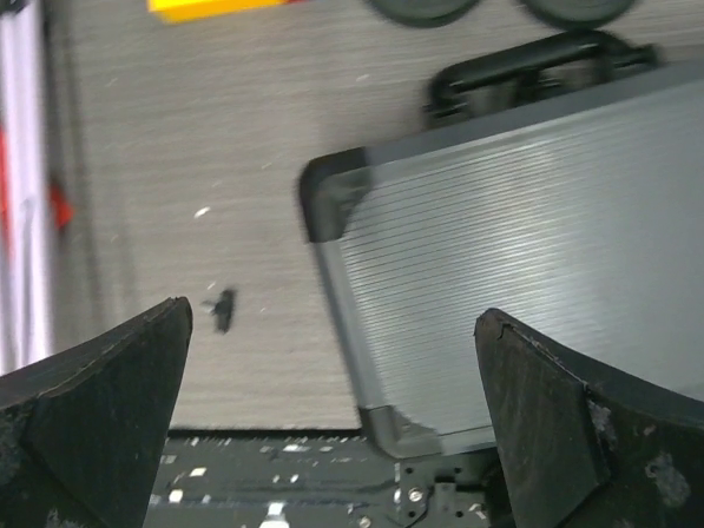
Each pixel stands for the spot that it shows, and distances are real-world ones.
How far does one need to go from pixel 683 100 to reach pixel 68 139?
0.449 m

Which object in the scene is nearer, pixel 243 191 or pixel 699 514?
pixel 699 514

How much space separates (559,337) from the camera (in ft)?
1.019

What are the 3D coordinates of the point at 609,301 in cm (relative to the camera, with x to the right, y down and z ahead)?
(15.1, 2.2, 30.3)

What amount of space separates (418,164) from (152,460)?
21.9 cm

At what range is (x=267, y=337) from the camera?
0.436 m

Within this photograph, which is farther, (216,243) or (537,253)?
(216,243)

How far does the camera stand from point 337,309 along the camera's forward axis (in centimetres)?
32.0

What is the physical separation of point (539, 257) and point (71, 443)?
269 mm

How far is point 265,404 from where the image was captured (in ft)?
1.457

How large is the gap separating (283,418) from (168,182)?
22.6 cm

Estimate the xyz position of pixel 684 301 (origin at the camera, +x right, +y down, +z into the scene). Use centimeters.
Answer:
(19.4, 2.2, 30.0)

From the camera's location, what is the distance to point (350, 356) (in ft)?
1.070

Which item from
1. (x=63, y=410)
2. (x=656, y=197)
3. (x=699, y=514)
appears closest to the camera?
(x=699, y=514)

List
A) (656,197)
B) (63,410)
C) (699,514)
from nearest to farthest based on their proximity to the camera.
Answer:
1. (699,514)
2. (63,410)
3. (656,197)

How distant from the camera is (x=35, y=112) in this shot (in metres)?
0.370

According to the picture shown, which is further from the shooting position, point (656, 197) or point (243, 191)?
point (243, 191)

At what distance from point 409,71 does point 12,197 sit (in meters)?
0.320

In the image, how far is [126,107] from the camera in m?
0.420

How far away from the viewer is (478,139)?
0.288 meters

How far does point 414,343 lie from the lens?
0.318 metres

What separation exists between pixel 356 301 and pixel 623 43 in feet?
0.827

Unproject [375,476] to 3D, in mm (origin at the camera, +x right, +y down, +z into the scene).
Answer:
(20, 184, 442)
